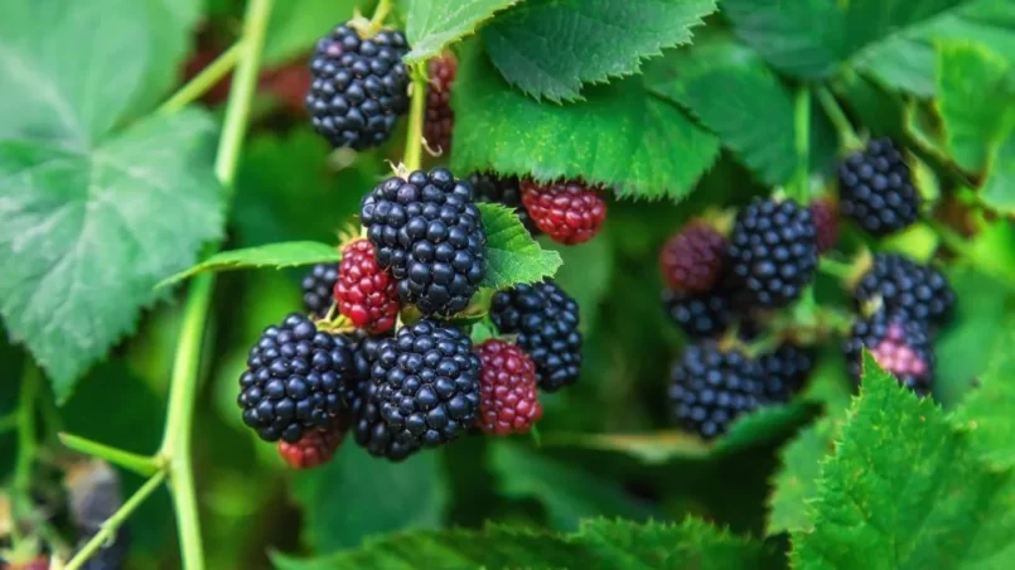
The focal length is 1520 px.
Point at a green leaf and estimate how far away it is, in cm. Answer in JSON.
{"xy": [590, 144], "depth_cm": 28.0}
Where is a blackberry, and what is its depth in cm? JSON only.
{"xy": [428, 238], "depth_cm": 25.2}
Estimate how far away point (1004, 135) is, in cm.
32.4
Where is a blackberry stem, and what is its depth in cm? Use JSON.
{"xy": [203, 80], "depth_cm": 35.6}
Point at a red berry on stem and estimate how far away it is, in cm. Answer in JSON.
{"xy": [507, 390], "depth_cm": 26.5}
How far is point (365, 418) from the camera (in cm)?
27.4
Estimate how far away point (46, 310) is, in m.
0.299
